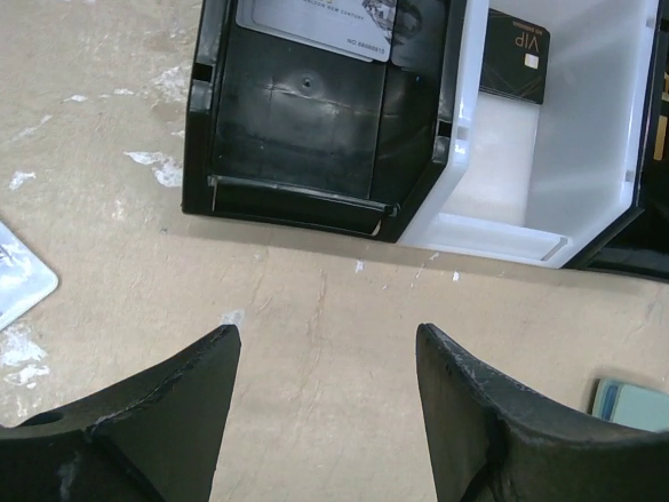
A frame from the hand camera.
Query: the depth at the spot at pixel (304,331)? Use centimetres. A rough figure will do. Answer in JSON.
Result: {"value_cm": 28}
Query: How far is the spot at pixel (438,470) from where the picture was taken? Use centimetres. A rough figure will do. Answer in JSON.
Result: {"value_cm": 11}
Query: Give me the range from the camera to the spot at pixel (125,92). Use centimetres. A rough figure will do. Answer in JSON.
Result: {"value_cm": 25}
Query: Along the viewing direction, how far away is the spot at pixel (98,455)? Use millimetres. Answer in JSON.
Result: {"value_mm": 64}
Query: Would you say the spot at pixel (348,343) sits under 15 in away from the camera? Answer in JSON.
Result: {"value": true}
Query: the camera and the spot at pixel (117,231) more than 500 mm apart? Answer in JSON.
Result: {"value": false}
